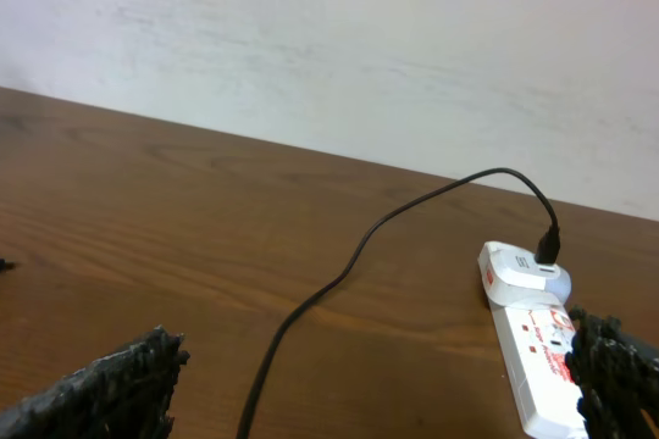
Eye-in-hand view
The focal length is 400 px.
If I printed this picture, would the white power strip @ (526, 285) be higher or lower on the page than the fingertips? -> higher
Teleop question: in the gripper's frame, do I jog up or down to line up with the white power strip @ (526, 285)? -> down
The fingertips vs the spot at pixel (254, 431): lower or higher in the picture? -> higher
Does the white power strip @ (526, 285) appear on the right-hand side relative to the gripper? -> yes
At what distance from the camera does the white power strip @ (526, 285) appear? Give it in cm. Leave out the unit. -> 32.6
